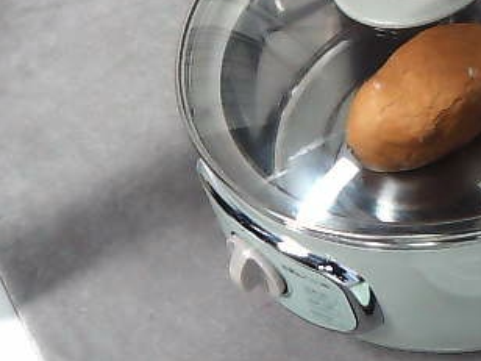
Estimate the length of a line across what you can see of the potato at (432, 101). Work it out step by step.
Physical span ~ 6.0 cm
Endpoints: (389, 58), (471, 140)
Span in pixels = sqrt((471 - 389)**2 + (140 - 58)**2) = 116 px
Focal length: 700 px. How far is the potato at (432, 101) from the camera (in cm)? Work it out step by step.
Distance from the camera = focal length * physical span / span in pixels = 700 * 6.0 / 116 = 36.2 cm
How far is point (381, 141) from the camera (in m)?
0.362
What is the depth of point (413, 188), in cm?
39.8
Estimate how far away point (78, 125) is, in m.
0.565
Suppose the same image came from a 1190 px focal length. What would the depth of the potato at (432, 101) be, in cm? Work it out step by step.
Distance from the camera = focal length * physical span / span in pixels = 1190 * 6.0 / 116 = 61.6 cm
